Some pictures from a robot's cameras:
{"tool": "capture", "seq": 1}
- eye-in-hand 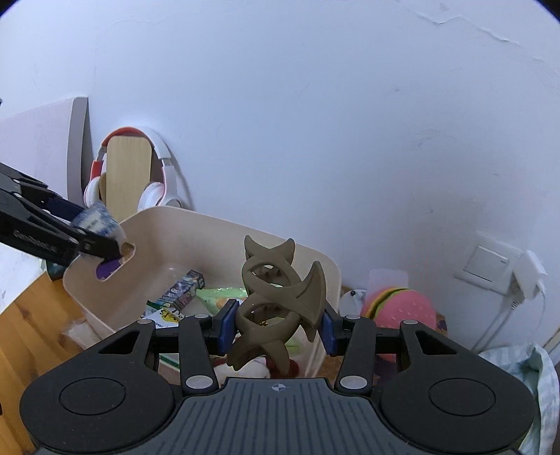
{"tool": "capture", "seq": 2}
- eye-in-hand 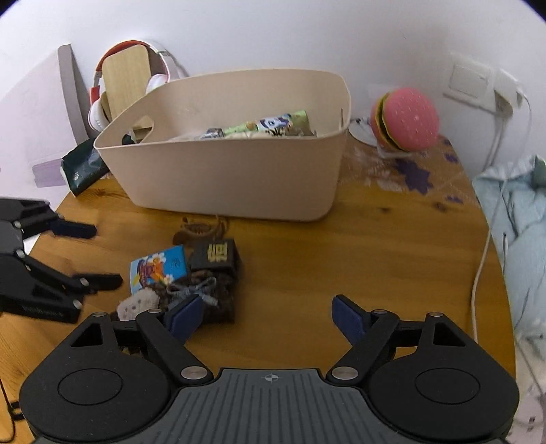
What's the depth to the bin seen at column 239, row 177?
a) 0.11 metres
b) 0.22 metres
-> b
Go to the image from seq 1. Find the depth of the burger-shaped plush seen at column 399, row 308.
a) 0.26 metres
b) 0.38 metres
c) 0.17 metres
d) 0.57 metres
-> a
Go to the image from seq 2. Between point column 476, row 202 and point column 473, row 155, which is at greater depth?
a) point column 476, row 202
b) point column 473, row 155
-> b
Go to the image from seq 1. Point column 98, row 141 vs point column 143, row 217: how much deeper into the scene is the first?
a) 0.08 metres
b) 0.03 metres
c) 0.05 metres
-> a
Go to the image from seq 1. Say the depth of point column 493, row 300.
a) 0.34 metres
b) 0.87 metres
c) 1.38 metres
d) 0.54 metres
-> a
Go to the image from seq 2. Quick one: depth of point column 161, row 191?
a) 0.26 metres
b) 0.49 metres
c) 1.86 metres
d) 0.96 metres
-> a
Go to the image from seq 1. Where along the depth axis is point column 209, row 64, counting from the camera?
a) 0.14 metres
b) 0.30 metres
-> b
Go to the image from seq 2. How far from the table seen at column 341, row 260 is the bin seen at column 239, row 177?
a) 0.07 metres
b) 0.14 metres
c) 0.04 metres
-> b
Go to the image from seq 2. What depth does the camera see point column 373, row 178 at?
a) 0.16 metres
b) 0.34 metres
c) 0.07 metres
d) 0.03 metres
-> b
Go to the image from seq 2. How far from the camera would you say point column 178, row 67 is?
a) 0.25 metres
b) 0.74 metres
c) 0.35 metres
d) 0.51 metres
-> c
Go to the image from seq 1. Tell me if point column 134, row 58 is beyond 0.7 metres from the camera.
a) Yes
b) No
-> b
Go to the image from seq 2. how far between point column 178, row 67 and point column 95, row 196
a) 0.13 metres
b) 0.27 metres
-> b
